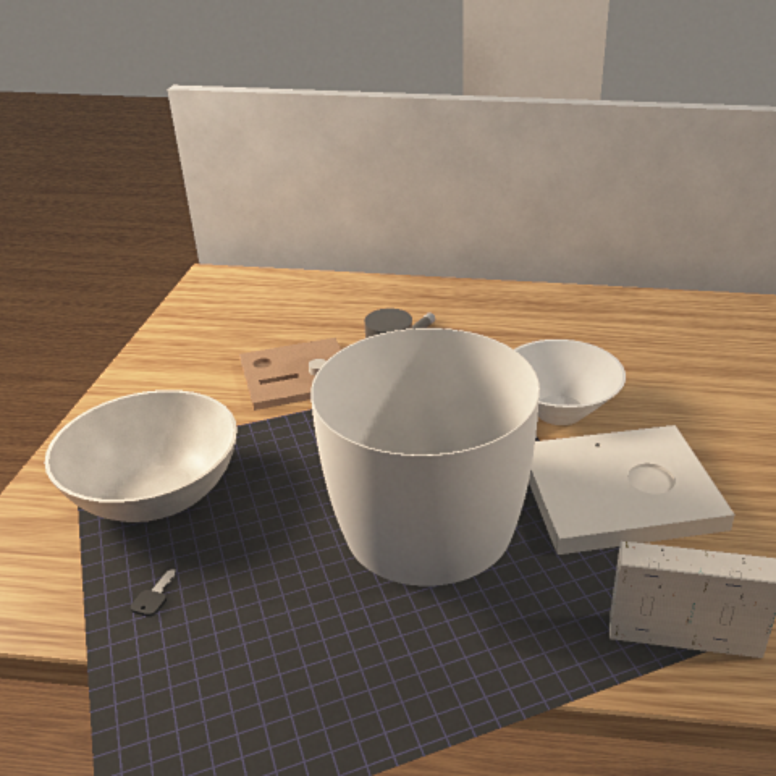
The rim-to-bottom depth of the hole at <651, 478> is 0.4cm.
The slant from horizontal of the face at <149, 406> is 70°.
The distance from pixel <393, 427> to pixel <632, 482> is 22.0cm.
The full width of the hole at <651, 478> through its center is 4.2cm.
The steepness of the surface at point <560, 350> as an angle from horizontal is 53°.
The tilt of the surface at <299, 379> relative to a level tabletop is 4°.
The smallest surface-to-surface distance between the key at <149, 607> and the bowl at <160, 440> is 4.8cm.
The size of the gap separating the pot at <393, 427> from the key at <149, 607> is 13.4cm.
